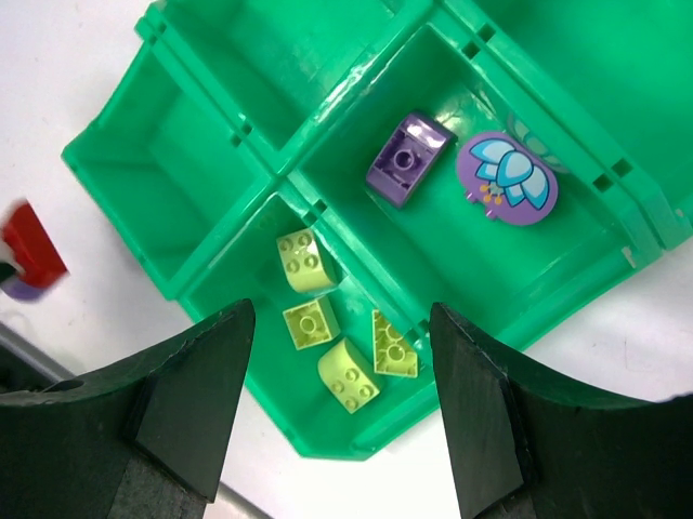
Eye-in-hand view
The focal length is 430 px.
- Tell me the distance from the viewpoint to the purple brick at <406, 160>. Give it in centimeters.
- Around 28 centimeters
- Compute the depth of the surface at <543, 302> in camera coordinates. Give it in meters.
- Around 0.25 meters
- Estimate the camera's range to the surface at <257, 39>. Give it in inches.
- Around 13 inches
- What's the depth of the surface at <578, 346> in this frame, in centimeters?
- Around 28 centimeters
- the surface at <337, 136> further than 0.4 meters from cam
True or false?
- False
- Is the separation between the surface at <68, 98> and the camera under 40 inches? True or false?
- True
